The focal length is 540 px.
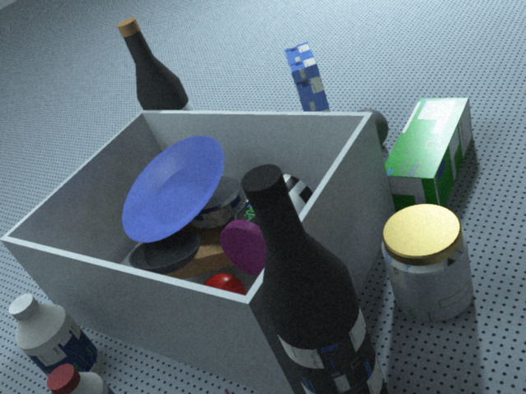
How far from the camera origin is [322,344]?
435 millimetres

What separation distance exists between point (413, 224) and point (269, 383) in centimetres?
22.8

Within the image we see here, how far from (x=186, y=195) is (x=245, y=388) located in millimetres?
261

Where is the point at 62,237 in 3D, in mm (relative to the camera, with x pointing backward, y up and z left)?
(-767, -58, 285)

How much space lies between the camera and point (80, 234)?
793 millimetres

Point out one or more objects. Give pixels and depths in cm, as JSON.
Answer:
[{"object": "plate", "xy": [173, 189], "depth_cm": 75.4}, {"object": "bottle", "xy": [310, 296], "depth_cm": 41.3}]

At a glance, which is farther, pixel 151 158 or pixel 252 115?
pixel 151 158

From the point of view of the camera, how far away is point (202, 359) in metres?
0.624

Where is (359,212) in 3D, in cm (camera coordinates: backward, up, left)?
(-64.6, -1.8, -11.5)

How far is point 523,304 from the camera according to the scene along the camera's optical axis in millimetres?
581

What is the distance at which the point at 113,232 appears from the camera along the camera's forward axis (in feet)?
2.762

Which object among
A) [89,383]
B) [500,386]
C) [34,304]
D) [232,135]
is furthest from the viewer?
[232,135]

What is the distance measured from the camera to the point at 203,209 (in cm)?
72.3

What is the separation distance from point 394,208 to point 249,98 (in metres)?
0.529

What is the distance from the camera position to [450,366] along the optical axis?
0.553 m

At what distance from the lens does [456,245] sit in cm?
54.4

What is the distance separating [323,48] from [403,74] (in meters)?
0.271

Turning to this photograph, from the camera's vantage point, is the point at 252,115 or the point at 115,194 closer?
the point at 252,115
